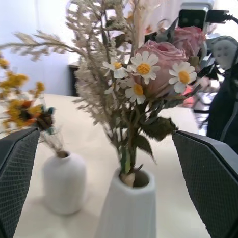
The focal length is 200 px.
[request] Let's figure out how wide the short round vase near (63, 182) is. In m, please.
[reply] 0.064
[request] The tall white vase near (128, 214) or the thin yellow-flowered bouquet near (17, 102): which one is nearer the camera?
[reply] tall white vase
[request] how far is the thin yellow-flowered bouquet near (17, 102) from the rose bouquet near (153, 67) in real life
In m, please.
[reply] 0.162
